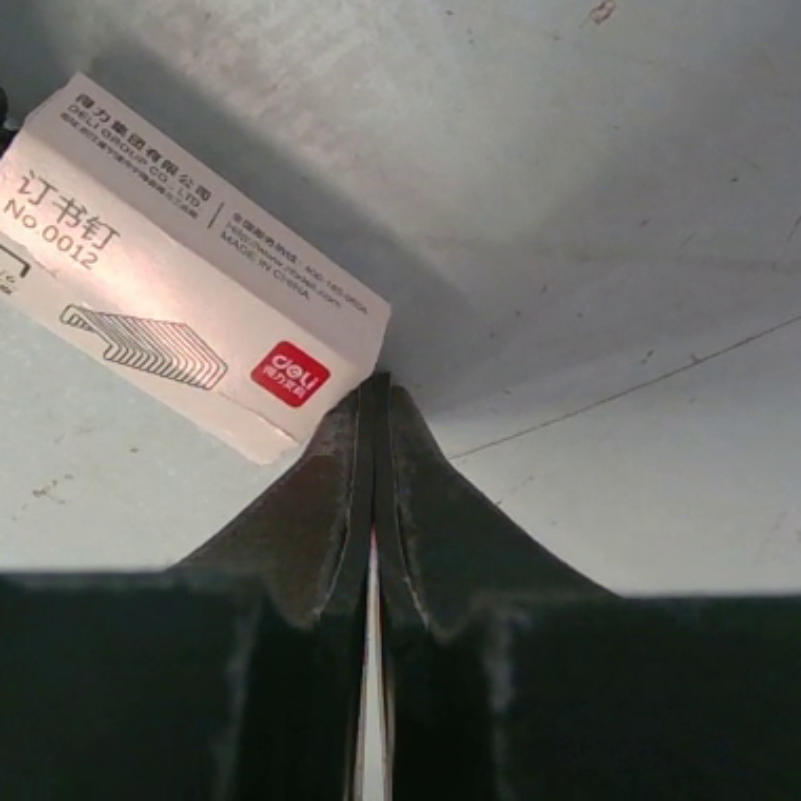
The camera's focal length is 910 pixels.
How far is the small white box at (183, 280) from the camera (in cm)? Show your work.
Real size ≈ 5.3 cm
Edge pixels: (2, 160), (348, 390)
Size in the image = sqrt((348 - 2)^2 + (390 - 160)^2) = 415 px
Distance from the camera = focal length * real size / size in the image = 910 * 5.3 / 415 = 11.6 cm
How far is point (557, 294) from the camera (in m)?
0.132
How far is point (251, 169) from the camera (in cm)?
12.7
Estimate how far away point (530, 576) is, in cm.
7.4
